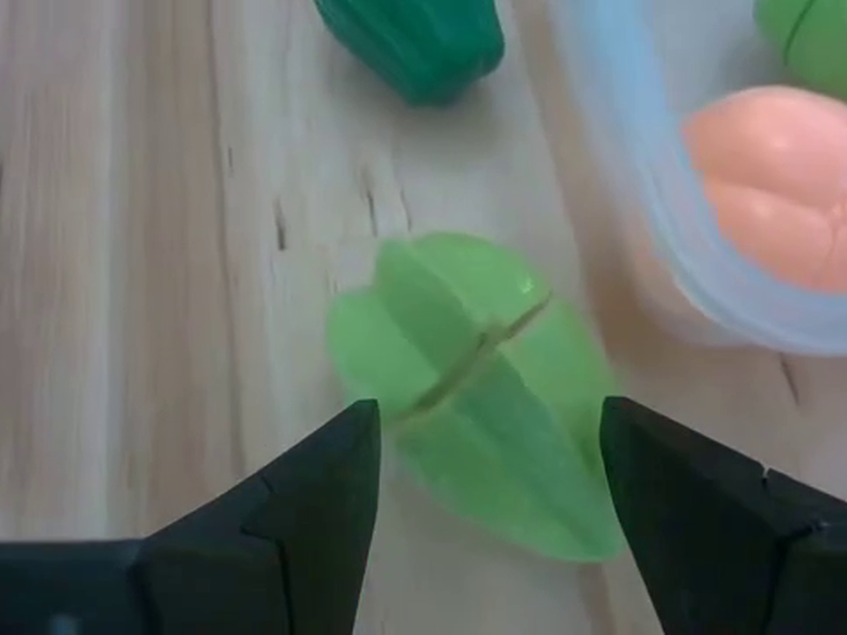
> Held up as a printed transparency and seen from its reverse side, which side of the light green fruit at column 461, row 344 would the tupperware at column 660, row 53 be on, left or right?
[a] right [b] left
[b] left
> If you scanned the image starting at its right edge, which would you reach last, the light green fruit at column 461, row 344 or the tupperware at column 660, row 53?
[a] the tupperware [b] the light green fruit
[b] the light green fruit
